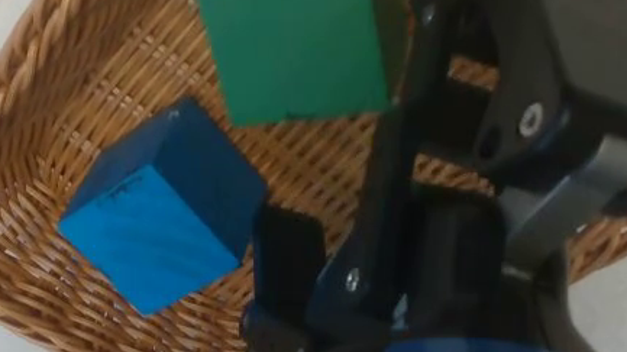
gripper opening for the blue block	2.7 inches
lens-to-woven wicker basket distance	12.5 inches
